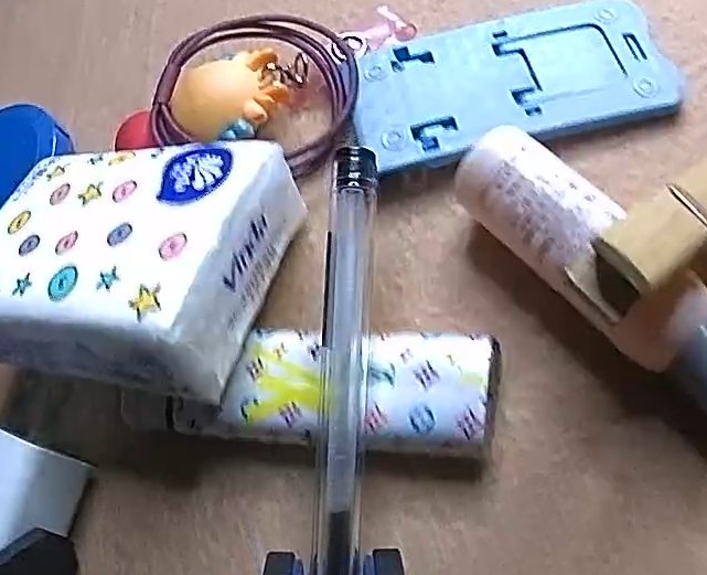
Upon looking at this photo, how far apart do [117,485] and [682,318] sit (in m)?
0.131

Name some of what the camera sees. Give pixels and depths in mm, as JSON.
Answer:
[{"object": "pen", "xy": [345, 337], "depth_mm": 130}]

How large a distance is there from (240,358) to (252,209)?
0.103 feet

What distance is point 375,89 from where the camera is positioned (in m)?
0.164

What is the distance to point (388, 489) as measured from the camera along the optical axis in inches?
5.30

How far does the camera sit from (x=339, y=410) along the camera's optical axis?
0.414ft

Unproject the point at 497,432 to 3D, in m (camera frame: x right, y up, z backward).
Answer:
(0.029, -0.028, -0.132)

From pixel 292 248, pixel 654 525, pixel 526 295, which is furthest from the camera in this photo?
pixel 292 248

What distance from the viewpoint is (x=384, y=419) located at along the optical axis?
13.0 cm

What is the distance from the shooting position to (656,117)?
0.147m

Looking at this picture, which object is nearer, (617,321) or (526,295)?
(617,321)

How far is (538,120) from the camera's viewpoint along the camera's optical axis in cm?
14.9

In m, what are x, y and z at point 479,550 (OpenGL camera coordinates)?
(0.025, -0.050, -0.124)

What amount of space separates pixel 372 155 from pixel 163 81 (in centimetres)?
6.9

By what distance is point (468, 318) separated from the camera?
143 mm

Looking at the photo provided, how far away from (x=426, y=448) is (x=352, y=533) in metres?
0.022

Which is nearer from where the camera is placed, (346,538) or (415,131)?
(346,538)

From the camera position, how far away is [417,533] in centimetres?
12.9
